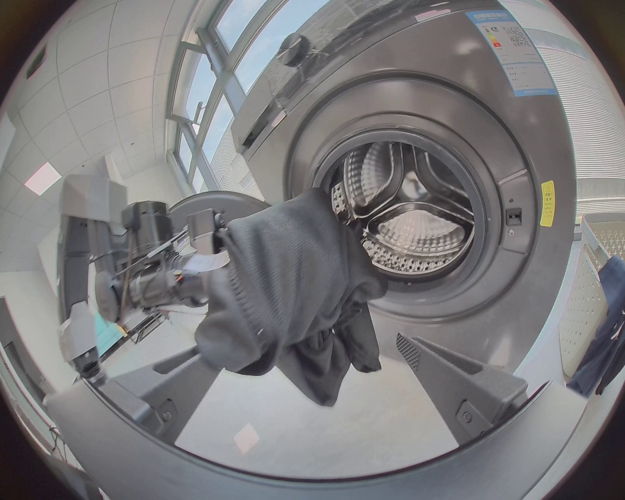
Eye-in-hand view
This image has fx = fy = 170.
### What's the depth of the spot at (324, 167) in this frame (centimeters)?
27.2

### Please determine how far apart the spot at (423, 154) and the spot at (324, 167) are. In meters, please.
0.312

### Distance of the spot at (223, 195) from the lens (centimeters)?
32.9

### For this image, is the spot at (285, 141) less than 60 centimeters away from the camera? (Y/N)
Y

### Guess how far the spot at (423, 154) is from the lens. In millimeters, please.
365

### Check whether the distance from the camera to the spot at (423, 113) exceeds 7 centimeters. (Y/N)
Y

